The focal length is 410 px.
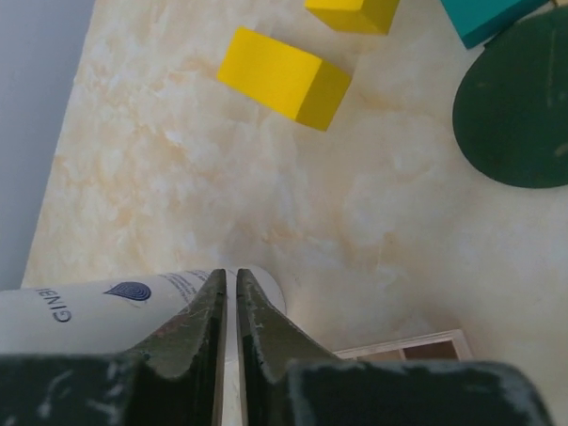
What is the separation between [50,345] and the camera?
102 millimetres

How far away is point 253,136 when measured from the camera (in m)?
0.202

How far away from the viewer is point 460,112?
146mm

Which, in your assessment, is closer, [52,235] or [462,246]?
[462,246]

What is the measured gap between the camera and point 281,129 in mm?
193

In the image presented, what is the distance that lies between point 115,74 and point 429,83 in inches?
8.35

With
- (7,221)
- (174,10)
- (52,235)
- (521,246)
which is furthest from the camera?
(7,221)

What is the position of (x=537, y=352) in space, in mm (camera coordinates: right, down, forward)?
(80, 44, 136)

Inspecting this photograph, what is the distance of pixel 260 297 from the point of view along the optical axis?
111mm

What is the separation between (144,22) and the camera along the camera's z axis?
25.4 centimetres

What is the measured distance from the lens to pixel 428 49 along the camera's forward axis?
0.157m

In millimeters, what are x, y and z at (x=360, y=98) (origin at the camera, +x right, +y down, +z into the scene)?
(31, -47, 171)

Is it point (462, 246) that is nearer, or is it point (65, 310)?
point (65, 310)

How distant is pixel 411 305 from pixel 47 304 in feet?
0.411

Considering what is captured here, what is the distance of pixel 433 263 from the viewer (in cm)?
15.4

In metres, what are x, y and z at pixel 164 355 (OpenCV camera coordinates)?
(-0.022, 0.026, 0.071)

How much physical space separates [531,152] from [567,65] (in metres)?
0.025

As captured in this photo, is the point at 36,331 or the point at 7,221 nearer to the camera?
the point at 36,331

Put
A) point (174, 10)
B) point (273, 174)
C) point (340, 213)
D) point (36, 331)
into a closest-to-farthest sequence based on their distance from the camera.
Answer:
point (36, 331) < point (340, 213) < point (273, 174) < point (174, 10)

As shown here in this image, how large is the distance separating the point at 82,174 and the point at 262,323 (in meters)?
0.256

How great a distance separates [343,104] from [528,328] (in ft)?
0.346

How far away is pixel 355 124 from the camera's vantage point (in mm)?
173
